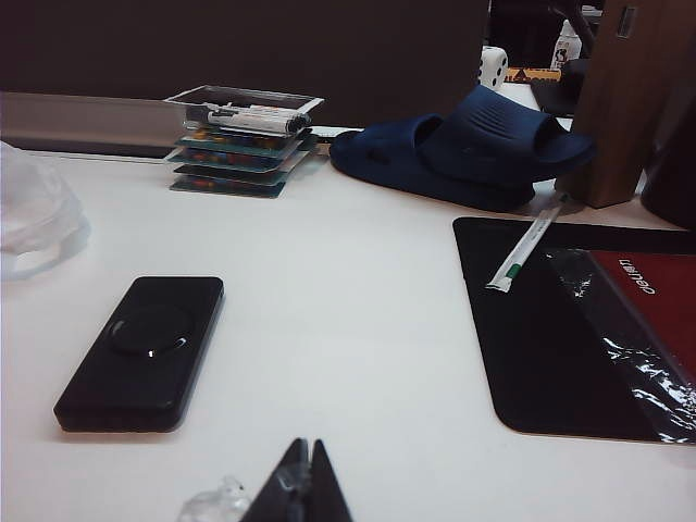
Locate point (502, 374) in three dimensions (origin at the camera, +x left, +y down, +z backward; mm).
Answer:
(-100, 77, -333)

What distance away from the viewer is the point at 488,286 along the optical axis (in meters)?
0.42

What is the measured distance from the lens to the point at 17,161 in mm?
448

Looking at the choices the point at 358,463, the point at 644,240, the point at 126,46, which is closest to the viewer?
the point at 358,463

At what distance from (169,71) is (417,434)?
658mm

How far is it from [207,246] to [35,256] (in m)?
0.15

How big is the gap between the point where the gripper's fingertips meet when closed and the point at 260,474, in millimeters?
190

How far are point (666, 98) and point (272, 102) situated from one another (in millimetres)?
463

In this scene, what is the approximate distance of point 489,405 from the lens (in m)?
0.31

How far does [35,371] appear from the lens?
0.32 metres

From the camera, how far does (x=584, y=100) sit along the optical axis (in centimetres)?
56.4

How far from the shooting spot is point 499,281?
427 millimetres

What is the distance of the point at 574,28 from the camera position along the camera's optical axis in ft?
2.04

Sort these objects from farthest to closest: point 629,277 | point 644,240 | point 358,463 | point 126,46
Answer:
point 126,46 > point 644,240 > point 629,277 > point 358,463

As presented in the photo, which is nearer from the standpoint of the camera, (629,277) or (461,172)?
(629,277)

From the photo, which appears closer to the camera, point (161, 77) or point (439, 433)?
point (439, 433)

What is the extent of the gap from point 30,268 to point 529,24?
2872 mm

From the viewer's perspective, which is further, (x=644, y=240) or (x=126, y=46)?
(x=126, y=46)

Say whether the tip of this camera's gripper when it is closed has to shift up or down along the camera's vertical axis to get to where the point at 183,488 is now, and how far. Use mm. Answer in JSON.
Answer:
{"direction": "down", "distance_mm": 81}

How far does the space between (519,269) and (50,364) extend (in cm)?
37.1

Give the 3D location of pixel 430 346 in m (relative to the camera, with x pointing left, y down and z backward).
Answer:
(-0.055, 0.063, -0.357)

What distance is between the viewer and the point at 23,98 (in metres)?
0.74

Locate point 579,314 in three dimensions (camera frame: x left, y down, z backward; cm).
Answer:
(-17.7, 4.4, -39.0)

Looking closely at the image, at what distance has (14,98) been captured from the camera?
740mm

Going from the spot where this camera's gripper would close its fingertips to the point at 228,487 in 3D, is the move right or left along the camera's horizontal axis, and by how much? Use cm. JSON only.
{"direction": "left", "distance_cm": 5.6}

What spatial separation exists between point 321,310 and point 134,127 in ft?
1.70

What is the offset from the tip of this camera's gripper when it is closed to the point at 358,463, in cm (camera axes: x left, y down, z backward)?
(-1.1, 7.5, -17.6)
